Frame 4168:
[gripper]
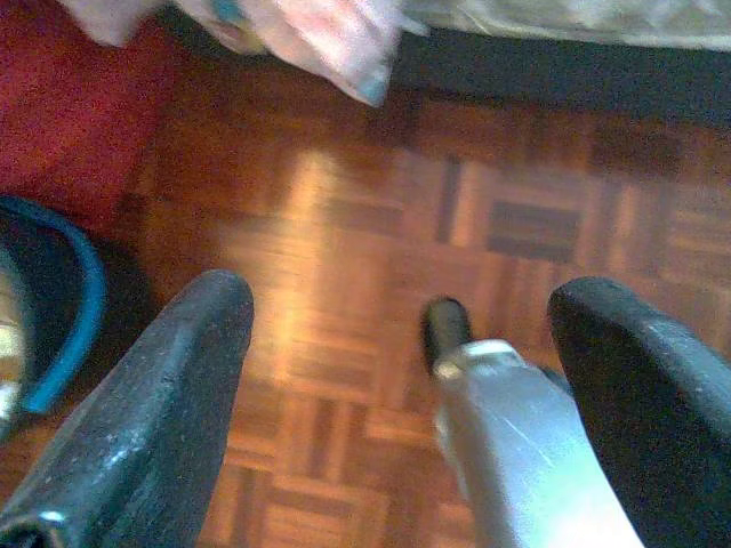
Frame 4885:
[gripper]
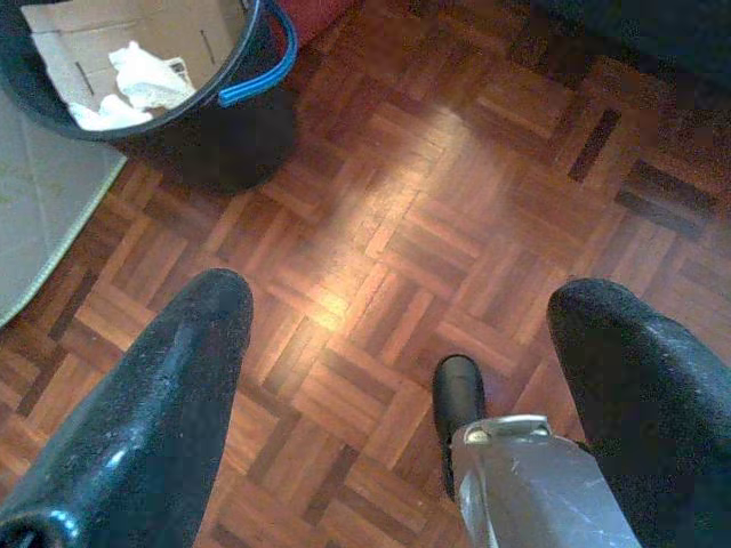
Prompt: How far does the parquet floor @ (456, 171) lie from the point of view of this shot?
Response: 70.6 cm.

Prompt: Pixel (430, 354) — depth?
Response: 66.8 cm.

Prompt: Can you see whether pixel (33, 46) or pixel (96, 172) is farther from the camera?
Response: Pixel (96, 172).

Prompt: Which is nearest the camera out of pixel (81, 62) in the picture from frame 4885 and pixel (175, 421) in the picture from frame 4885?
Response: Pixel (175, 421) in the picture from frame 4885.

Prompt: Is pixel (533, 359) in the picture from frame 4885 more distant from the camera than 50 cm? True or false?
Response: True.

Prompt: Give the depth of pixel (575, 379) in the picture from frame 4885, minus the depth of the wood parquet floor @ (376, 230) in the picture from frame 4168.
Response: -58.7 cm.

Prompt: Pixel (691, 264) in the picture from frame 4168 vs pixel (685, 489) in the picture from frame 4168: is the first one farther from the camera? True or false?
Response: True.

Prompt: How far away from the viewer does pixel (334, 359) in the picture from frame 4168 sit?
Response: 68.0 cm.

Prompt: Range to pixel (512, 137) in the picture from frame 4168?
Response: 67.8 cm.

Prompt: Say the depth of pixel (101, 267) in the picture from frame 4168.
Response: 49.1 cm.

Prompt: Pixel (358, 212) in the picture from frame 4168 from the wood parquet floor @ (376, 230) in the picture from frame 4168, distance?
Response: 3.7 cm.

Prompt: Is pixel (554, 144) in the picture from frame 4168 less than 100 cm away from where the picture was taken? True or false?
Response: True.

